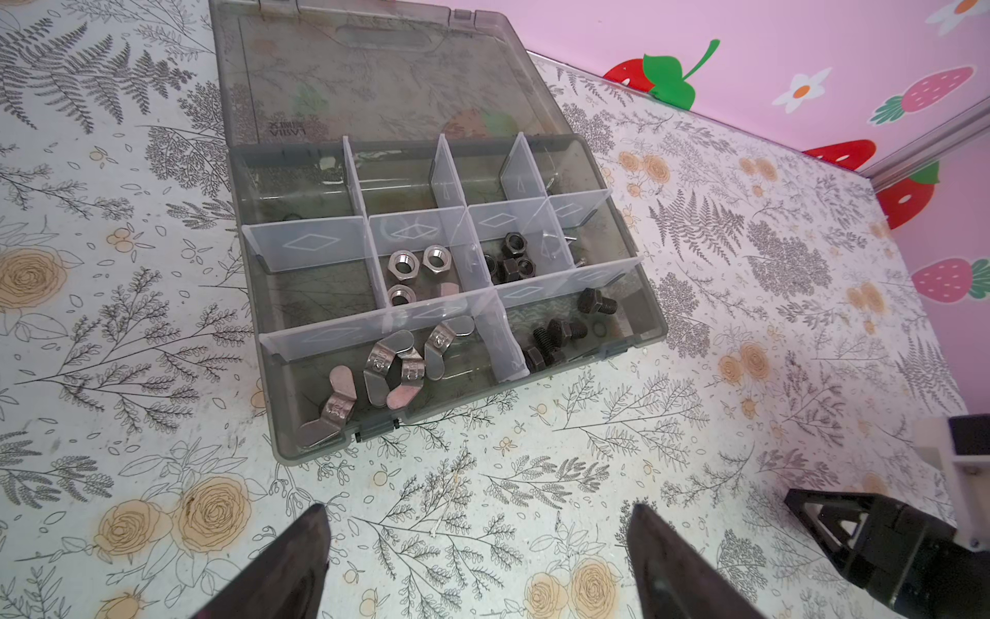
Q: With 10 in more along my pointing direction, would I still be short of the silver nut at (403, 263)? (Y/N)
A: N
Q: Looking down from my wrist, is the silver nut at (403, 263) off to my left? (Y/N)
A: Y
